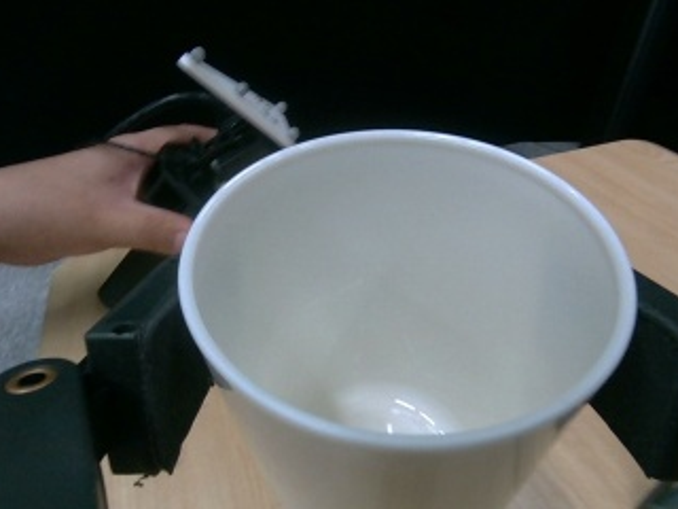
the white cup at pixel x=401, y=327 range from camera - 5.4 inches
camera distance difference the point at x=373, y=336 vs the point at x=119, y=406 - 2.8 inches
